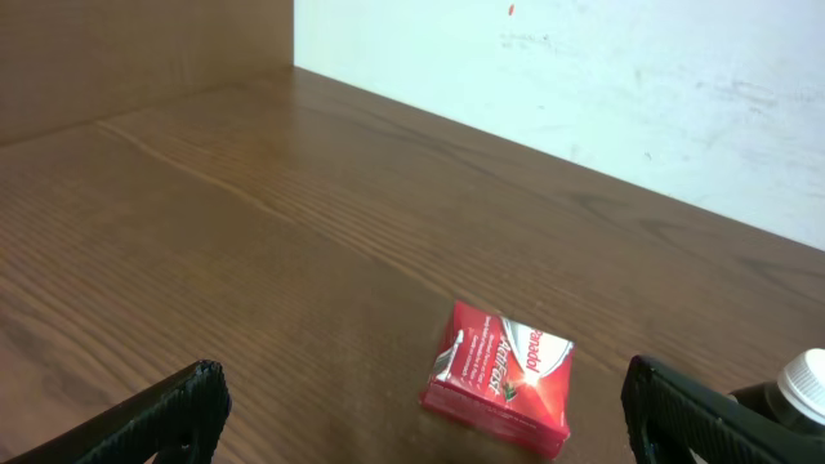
Q: How big is the gap between the gripper tips and the white cap near (801, 380)?
1: 40.7 centimetres
2: 81.2 centimetres
3: 162.0 centimetres
4: 20.4 centimetres
A: 4
Q: From the fingertips, how far forward (along the gripper axis) is the red box near (499, 378)?
1: 11.5 centimetres
2: 21.2 centimetres
3: 39.0 centimetres
A: 1
